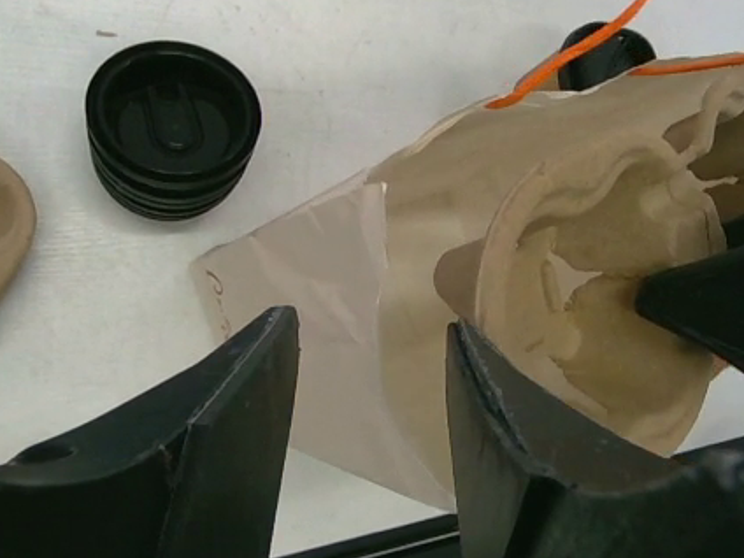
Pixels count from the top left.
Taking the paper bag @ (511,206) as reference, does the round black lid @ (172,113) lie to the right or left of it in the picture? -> left
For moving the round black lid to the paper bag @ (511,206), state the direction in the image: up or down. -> down
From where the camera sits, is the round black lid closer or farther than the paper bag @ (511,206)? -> farther
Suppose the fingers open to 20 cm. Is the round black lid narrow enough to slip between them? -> yes
